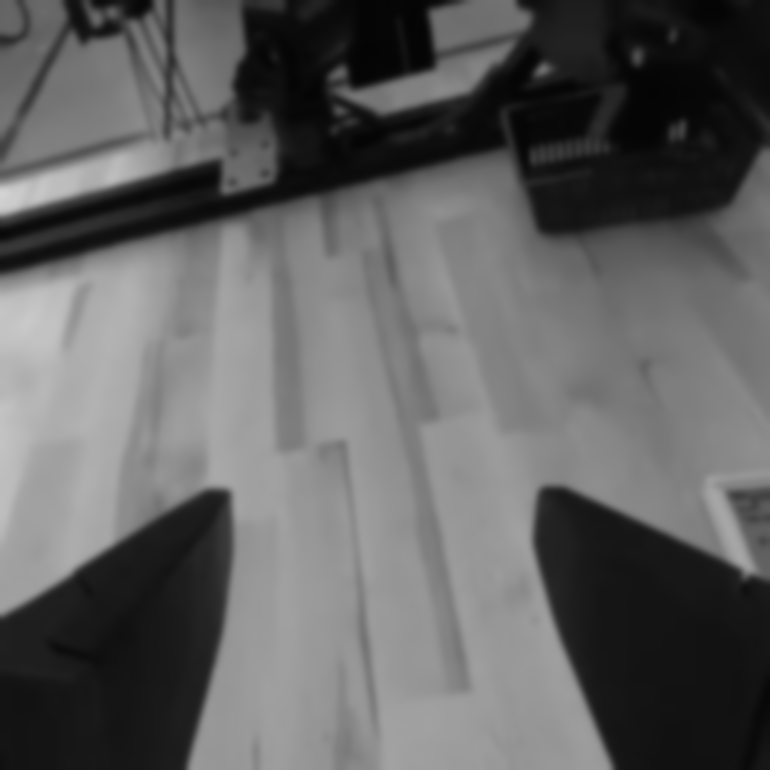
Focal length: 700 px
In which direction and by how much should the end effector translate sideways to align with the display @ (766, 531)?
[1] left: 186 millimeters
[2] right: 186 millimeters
2
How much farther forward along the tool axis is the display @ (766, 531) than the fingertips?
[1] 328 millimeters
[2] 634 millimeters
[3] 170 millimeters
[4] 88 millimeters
3
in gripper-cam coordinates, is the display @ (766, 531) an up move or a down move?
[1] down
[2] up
1
